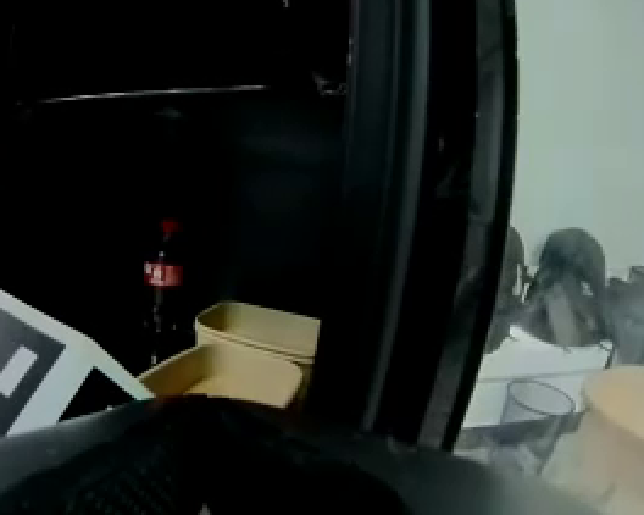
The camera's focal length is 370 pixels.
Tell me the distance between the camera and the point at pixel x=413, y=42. approximately 0.120 metres
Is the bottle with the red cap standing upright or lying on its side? standing upright
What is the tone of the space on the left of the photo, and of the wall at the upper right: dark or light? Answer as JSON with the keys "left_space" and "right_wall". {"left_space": "dark", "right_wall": "light"}
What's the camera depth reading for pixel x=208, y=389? approximately 0.366 metres
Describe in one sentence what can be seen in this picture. A dark compartment holds a red-labelled bottle, tan containers and a black-and-white box-like object, while a clear glass, another tan container and some dark items sit in a brighter area to the right.
